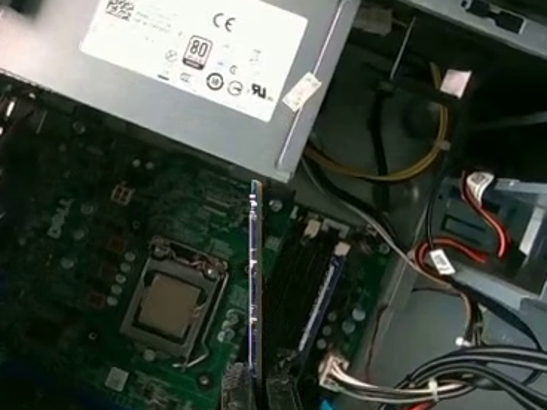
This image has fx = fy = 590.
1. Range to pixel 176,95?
Its depth is about 22 centimetres.
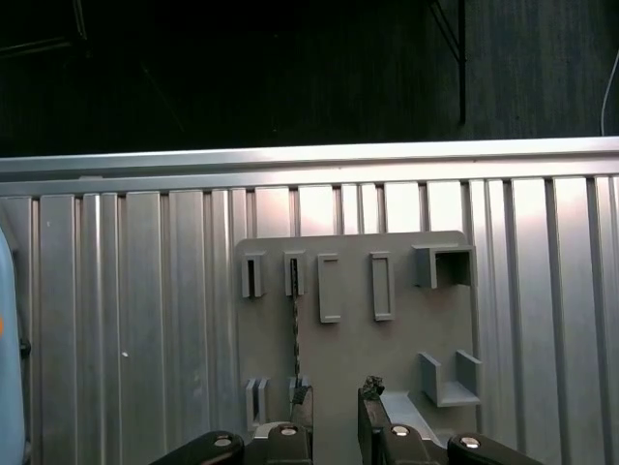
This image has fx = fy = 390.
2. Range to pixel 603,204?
Its depth is about 36 centimetres.
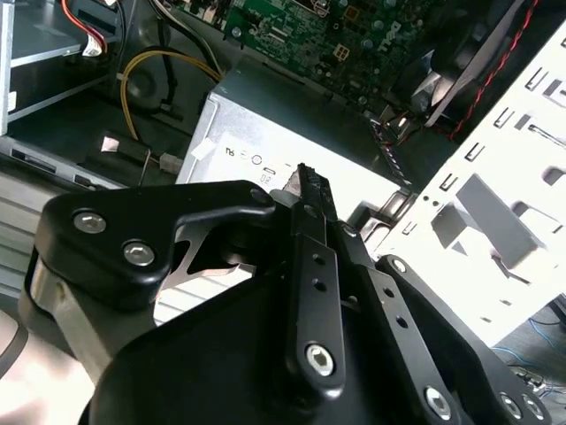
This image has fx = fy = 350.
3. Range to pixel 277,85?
Its depth is about 30 centimetres.
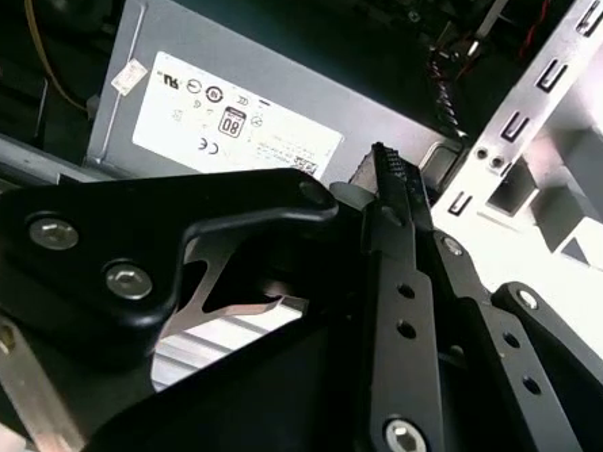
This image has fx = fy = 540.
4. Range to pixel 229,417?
Its depth is about 7 centimetres.
